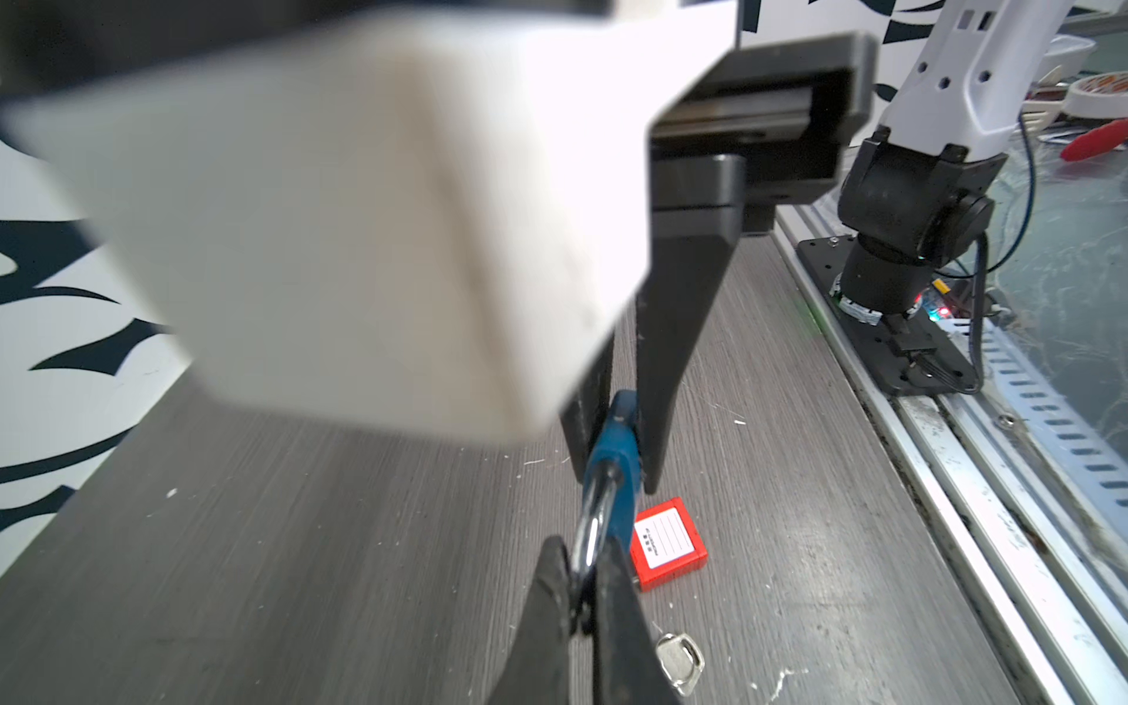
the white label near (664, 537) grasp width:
1 in
